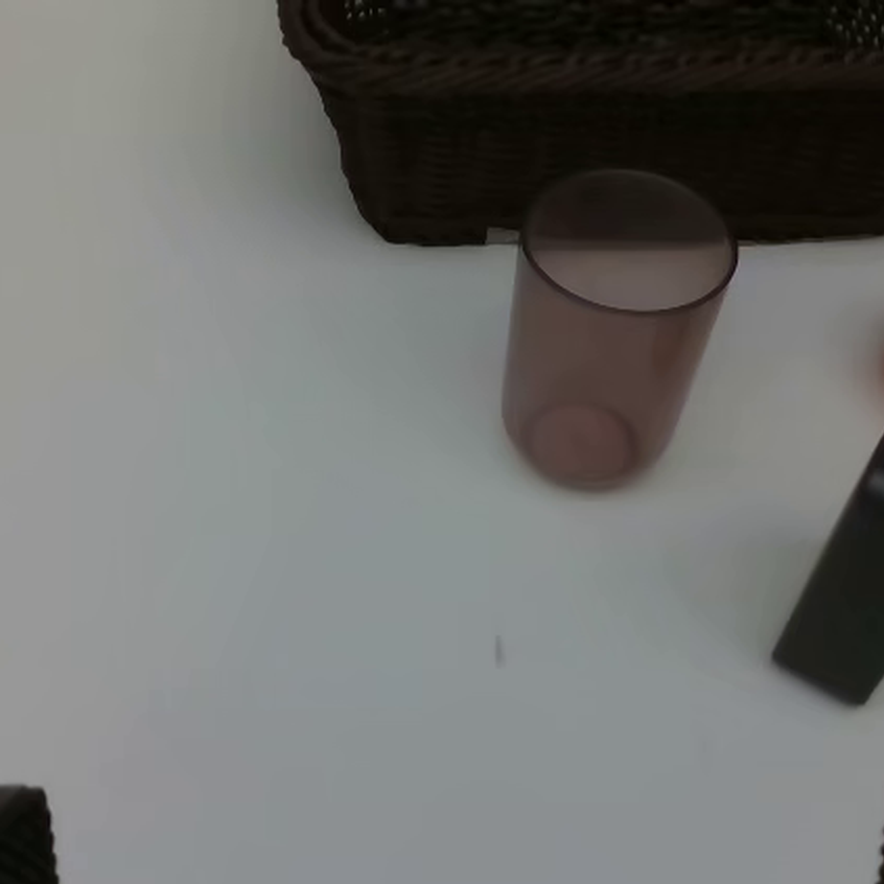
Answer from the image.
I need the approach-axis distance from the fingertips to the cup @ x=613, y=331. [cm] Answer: approx. 27.3cm
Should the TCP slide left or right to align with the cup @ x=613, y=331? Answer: right
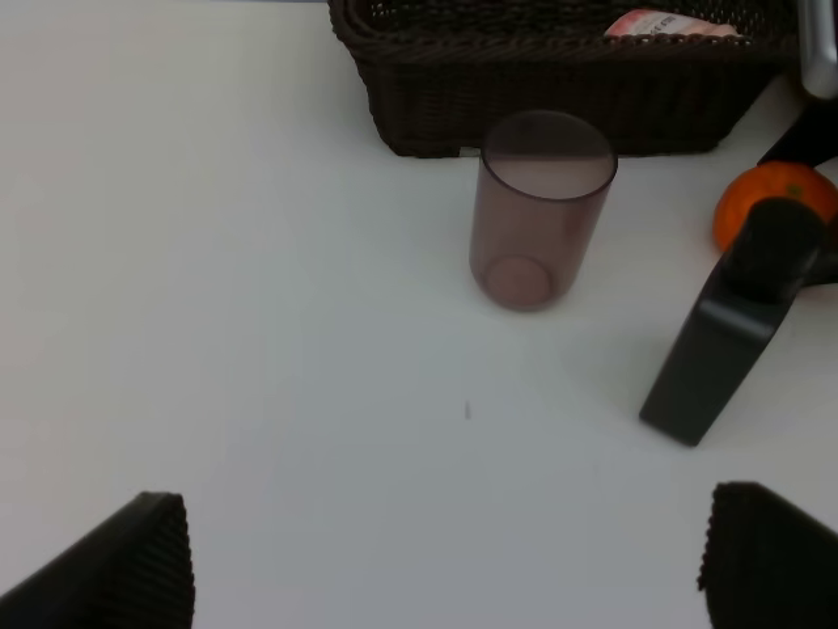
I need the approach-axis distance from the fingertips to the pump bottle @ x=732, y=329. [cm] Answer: approx. 20.6cm
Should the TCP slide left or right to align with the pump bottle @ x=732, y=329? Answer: right
